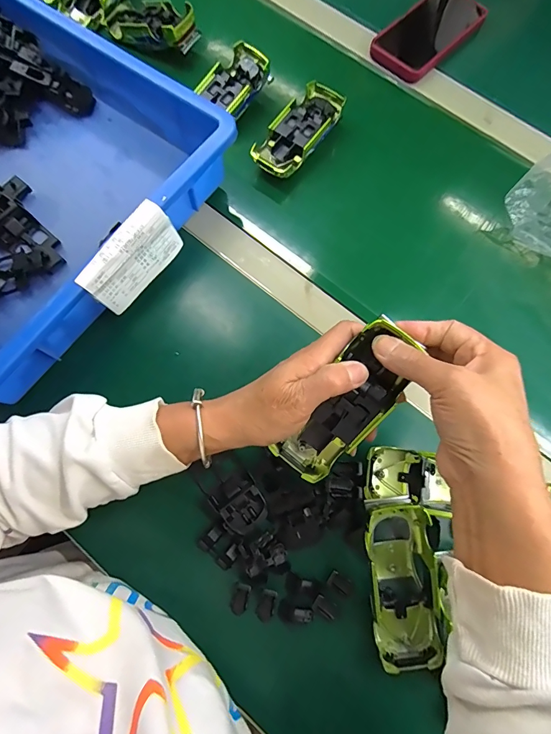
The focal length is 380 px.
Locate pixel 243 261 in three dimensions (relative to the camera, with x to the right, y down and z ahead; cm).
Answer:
(-3.6, -11.8, 42.7)

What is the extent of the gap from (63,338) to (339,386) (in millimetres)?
274

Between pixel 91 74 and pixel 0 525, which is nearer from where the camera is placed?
pixel 0 525

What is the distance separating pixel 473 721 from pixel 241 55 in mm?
644

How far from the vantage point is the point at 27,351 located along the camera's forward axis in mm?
315

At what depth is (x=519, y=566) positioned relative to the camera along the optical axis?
0.19 meters

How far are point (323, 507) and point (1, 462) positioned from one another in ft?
0.83

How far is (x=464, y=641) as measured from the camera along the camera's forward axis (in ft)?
0.69

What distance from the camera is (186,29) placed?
477mm

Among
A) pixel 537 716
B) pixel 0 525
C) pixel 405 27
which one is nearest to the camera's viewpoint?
pixel 537 716

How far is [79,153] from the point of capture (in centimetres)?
44.4

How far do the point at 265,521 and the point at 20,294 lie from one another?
1.110ft

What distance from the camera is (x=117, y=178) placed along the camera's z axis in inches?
17.50

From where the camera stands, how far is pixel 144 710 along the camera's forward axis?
19.6 cm

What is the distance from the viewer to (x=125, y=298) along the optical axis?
375 millimetres

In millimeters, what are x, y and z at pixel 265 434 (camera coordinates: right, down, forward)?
(-7, 48, 269)

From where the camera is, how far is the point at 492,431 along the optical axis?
205mm

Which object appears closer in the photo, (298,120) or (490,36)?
(298,120)

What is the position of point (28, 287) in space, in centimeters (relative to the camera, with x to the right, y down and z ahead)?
(-25.7, -8.3, 39.7)

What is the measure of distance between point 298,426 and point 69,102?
1.569 feet

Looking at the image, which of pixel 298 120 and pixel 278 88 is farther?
pixel 278 88

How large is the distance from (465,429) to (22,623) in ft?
0.88

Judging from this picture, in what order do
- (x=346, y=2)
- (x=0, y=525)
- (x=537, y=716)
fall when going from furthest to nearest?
1. (x=346, y=2)
2. (x=0, y=525)
3. (x=537, y=716)
